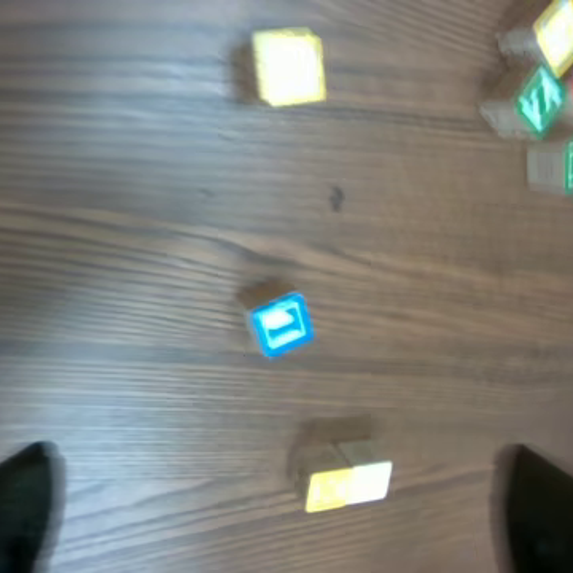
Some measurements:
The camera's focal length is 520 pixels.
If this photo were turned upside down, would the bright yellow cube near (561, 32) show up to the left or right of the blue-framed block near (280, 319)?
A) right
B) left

B) left

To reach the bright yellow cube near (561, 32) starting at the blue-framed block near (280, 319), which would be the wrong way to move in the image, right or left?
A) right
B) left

B) left

